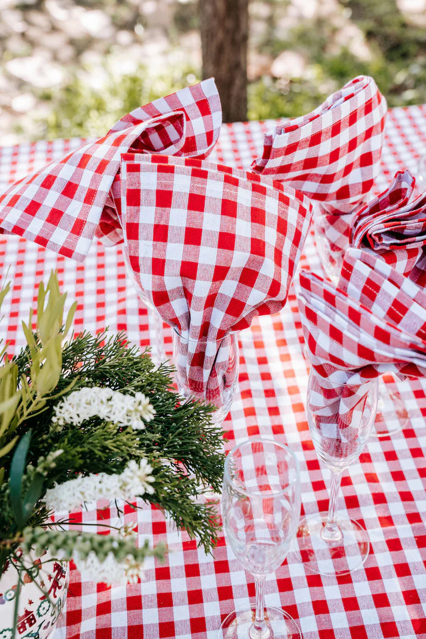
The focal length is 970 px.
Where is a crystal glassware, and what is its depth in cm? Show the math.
Location: (333, 268)
Edges: (317, 211), (396, 431)
Apparent size = √((396 − 317)² + (431 − 211)²) = 234 px
Real size ≈ 22.4 cm
Distance from the camera = focal length × real size / apparent size = 970 × 22.4 / 234 = 92.9 cm
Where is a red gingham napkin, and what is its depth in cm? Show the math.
Location: (209, 252)
Edges: (190, 160), (224, 387)
Apparent size = √((224 − 190)² + (387 − 160)²) = 230 px
Real size ≈ 17.8 cm
Distance from the camera = focal length × real size / apparent size = 970 × 17.8 / 230 = 75.1 cm
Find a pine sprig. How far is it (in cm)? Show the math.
Location: (125, 445)
Edges: (25, 349), (216, 508)
Apparent size = √((216 − 25)² + (508 − 349)²) = 249 px
Real size ≈ 18.2 cm
Distance from the camera = focal length × real size / apparent size = 970 × 18.2 / 249 = 70.9 cm
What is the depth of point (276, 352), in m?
0.980
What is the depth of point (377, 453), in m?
0.887
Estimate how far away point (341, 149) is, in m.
0.865
